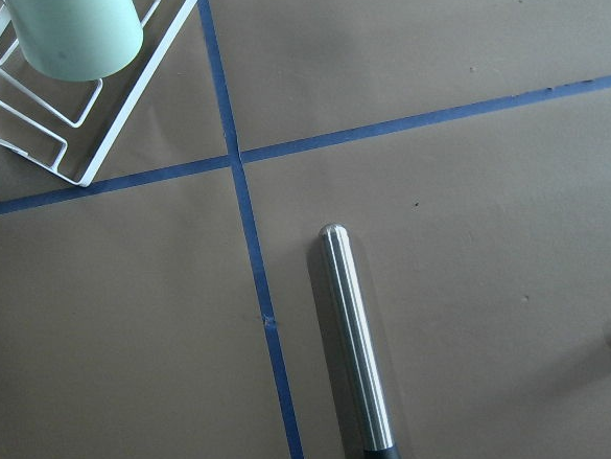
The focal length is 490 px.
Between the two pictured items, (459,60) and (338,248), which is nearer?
(338,248)

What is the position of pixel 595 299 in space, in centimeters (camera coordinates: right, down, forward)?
(23.3, 5.6, 38.9)

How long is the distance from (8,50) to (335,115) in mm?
268

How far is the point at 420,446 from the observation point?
1.241ft

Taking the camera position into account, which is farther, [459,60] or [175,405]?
[459,60]

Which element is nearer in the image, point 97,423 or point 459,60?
point 97,423

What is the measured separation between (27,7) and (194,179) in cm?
16.1

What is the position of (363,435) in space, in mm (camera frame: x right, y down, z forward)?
(44, 156, 364)

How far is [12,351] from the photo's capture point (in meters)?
0.379

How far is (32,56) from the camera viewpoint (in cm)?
29.7

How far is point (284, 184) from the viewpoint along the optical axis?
0.393 m

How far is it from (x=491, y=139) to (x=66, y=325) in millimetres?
372

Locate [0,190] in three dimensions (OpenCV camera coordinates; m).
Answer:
(-0.245, -0.031, 0.389)

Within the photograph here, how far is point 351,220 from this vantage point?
15.41 inches

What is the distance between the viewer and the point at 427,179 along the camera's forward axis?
1.295 feet

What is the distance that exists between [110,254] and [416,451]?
11.32 inches

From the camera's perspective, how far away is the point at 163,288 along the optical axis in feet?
1.264

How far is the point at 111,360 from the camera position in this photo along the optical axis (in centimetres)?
38.0

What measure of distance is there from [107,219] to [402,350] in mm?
258

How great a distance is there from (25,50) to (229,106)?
0.148 metres

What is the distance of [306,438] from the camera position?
378mm
